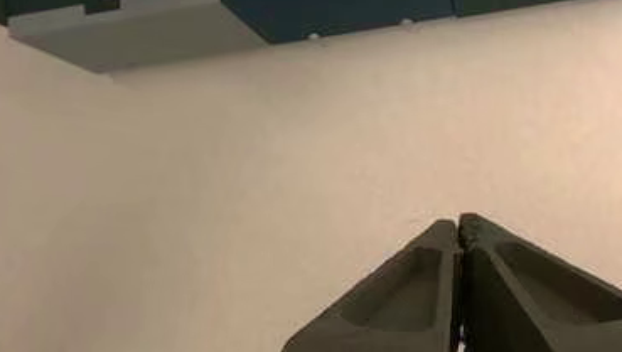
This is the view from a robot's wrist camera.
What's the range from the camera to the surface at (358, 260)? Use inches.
14.9 in.
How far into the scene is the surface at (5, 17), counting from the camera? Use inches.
13.4 in or so.
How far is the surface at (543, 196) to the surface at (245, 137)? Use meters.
roughly 0.162 m
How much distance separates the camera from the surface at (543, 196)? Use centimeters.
The camera is 35.5 cm from the surface at (543, 196).
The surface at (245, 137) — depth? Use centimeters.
Looks like 40.0 cm.
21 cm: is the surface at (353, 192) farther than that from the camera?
yes
